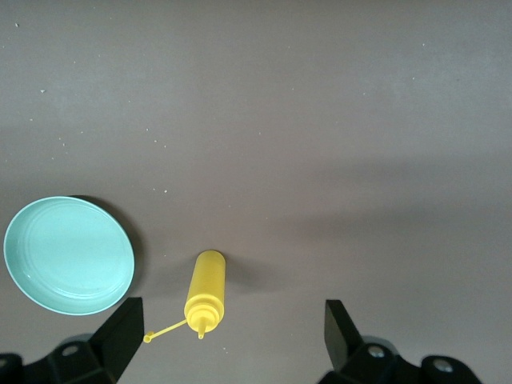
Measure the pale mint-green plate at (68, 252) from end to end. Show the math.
Real size ≈ 19.7 cm
Edge pixels: (5, 256), (133, 256)
Size in pixels = 133 − 5 = 128 px
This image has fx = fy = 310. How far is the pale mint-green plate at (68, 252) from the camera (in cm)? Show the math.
Depth = focal length × real size / size in pixels = 310 × 19.7 / 128 = 47.7 cm
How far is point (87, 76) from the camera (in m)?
0.437
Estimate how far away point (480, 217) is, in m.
0.485
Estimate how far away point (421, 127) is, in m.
0.453
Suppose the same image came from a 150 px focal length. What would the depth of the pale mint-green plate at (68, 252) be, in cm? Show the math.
Depth = focal length × real size / size in pixels = 150 × 19.7 / 128 = 23.1 cm
